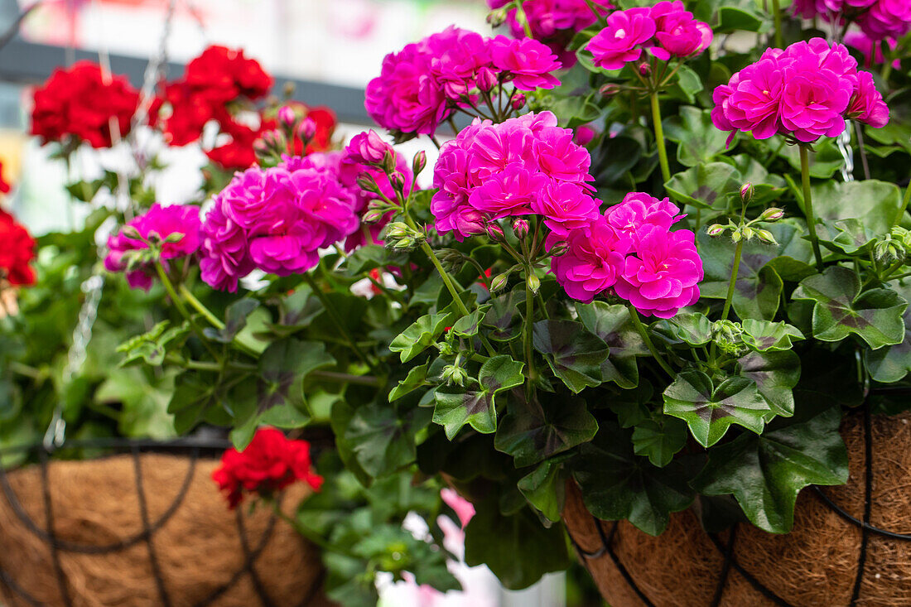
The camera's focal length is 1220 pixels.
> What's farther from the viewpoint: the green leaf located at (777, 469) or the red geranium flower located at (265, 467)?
the red geranium flower
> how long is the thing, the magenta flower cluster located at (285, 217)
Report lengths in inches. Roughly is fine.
5 inches
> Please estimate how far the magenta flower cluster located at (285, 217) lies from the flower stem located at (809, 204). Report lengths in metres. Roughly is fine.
0.28 metres
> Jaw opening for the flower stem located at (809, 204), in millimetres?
4 millimetres
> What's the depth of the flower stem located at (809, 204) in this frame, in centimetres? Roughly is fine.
65 centimetres
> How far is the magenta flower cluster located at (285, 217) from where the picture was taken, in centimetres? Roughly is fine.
67 centimetres
